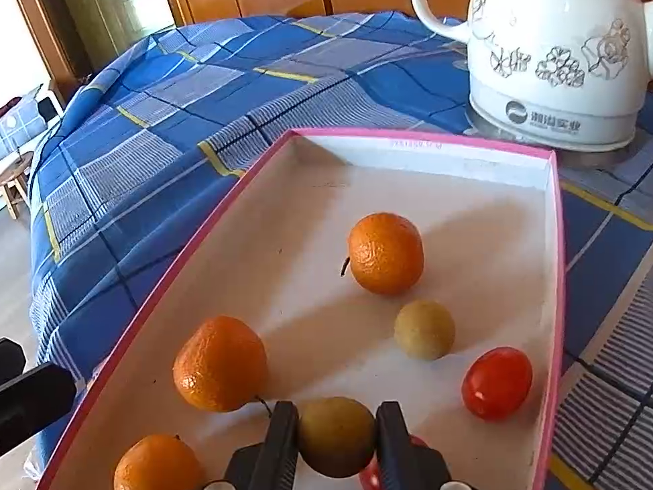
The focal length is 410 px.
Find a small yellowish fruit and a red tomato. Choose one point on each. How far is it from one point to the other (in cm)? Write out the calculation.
Small yellowish fruit: pixel (424, 329), depth ~ 16.8 cm
Red tomato: pixel (497, 383), depth ~ 14.7 cm
Difference across the image ~ 3.2 cm
Depth difference = 16.8 - 14.7 = 2.1 cm
Total distance = sqrt(difference across the image**2 + depth difference**2) = sqrt(3.2**2 + 2.1**2) = 3.8 cm
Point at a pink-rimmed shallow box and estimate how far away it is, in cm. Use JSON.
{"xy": [556, 252], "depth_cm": 17.3}
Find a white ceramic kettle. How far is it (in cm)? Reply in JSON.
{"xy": [553, 37], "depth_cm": 19.5}
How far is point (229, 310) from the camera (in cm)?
22.1
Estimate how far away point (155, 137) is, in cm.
40.7
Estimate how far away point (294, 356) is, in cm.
19.5
